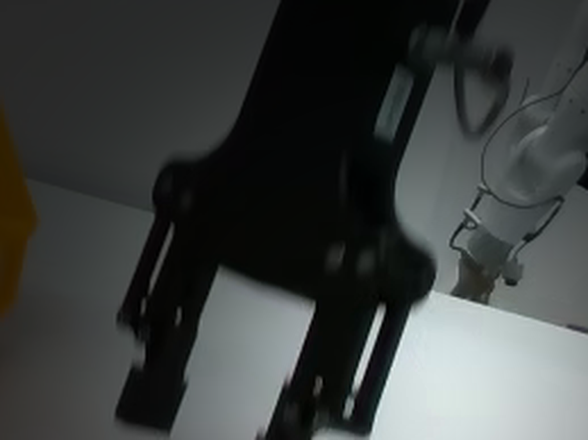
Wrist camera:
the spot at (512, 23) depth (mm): 2333
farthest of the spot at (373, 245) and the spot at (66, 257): spot at (66, 257)
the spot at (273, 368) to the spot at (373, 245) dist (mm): 198
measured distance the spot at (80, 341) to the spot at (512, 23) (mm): 1842
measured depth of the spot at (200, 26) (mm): 796
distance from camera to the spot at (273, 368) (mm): 614
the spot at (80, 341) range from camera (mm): 587
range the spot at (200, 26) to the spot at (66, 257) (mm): 186
